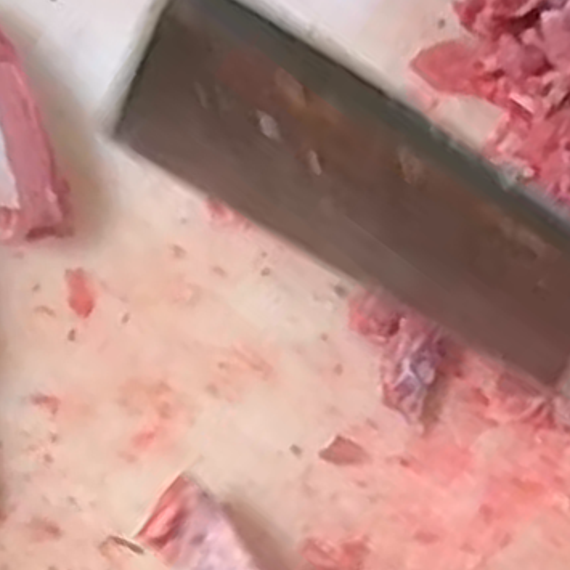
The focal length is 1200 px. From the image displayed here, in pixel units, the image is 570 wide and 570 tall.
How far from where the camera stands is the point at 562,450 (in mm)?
612

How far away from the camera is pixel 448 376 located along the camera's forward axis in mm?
618

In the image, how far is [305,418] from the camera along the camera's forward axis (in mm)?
604

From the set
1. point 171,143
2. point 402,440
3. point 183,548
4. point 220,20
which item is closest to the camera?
point 220,20

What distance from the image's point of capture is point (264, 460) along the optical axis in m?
0.594

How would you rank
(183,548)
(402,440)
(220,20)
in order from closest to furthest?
(220,20), (183,548), (402,440)

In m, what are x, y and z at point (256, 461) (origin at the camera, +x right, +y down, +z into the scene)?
(-0.014, 0.088, 0.594)

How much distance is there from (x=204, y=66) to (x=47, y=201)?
0.188 metres

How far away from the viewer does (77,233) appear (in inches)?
24.36

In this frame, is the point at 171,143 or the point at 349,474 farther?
the point at 349,474

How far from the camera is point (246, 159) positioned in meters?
0.479

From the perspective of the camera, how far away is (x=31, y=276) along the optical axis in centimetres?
61.0

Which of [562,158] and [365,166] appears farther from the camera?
[562,158]

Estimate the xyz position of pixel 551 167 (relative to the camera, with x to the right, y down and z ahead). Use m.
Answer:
(0.137, -0.060, 0.642)

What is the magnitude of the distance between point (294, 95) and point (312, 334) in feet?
0.736

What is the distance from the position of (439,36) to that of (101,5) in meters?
0.187

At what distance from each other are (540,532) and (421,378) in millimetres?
95

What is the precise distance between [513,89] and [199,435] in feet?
0.815

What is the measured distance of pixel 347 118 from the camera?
1.359 ft

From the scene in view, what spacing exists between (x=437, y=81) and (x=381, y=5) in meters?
0.057

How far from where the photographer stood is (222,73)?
418mm

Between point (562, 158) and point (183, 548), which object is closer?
point (183, 548)

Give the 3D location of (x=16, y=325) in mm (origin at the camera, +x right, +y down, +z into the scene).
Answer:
(-138, 21, 608)
